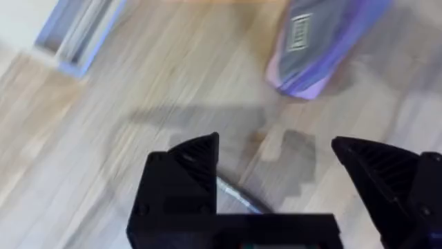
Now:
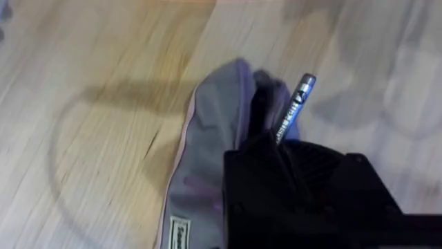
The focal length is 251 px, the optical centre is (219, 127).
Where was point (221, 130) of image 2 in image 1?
out of view
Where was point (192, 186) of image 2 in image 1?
out of view
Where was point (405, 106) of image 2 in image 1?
out of view
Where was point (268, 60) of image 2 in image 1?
out of view
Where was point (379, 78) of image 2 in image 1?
out of view
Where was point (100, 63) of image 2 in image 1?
out of view
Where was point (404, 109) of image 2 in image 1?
out of view
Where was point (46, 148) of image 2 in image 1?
out of view
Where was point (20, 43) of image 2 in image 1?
out of view
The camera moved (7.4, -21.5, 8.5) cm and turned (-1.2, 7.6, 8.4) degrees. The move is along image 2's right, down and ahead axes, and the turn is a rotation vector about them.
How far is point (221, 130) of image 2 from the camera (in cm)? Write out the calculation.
In image 1: out of view, so can't triangulate
Depth ~ 19.7 cm
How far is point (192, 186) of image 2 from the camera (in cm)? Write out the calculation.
In image 1: out of view, so can't triangulate
Depth ~ 20.3 cm
